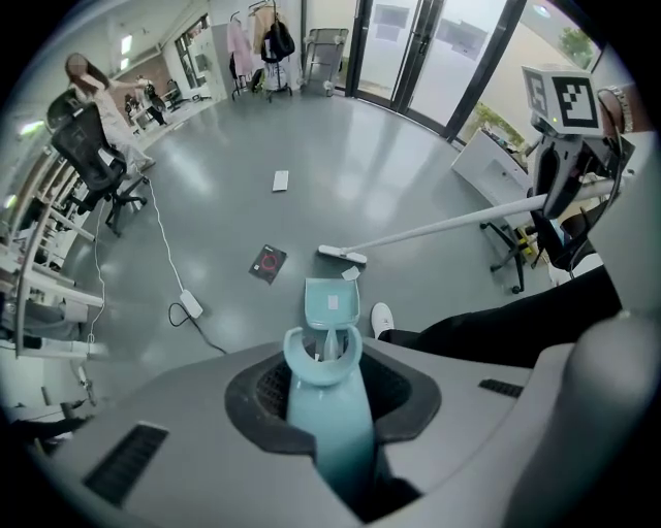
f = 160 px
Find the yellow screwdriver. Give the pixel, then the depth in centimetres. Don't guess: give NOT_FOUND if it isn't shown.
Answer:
NOT_FOUND
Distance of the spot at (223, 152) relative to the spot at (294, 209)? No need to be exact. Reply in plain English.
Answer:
Straight line: 105 centimeters.
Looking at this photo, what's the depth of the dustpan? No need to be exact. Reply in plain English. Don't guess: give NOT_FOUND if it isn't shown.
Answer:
The camera is 73 centimeters from the dustpan.
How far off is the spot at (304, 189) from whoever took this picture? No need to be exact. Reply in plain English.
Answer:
96 centimeters or so.
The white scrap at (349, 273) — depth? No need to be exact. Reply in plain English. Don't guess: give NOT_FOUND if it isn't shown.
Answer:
Estimated at 79 centimeters.
